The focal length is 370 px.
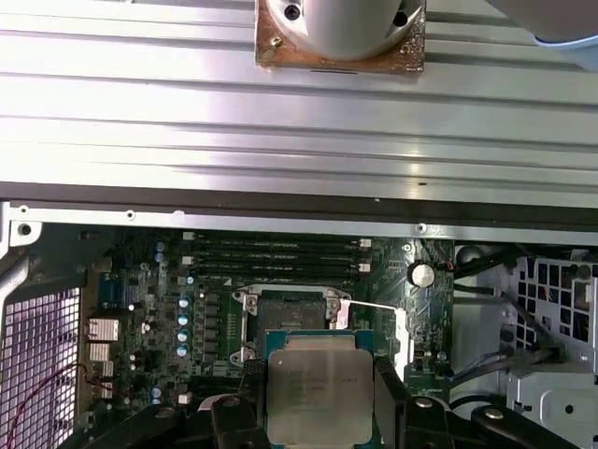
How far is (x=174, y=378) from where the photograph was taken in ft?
1.048

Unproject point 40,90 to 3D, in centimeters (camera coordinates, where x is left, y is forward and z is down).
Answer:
(24.0, 34.3, -12.9)

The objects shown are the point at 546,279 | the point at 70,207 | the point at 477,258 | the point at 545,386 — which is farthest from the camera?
the point at 477,258

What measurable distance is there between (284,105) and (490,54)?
0.677 feet

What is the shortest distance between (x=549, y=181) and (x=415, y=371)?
225mm

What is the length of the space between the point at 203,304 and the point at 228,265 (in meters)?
0.040

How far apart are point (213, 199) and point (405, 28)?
26.2 centimetres

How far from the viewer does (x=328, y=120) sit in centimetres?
35.2

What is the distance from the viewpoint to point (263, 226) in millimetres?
175

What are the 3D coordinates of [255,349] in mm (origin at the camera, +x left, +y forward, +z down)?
(36, 318, 104)

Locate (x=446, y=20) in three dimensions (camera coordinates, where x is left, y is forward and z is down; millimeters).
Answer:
(-144, 356, -202)

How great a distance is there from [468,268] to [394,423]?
0.854 feet

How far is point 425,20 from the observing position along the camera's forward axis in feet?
1.164

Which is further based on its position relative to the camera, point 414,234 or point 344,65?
point 344,65

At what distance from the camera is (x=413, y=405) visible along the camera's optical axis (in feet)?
0.358

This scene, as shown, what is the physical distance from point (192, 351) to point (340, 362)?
209 millimetres

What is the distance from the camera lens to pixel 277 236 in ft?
1.060

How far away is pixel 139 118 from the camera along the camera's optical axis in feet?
1.132

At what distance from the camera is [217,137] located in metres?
0.348

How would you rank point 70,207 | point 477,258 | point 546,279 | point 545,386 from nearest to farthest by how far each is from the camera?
point 70,207 → point 545,386 → point 546,279 → point 477,258

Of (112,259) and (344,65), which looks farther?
(344,65)

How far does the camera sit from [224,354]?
0.321 m

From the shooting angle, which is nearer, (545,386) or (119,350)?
(545,386)
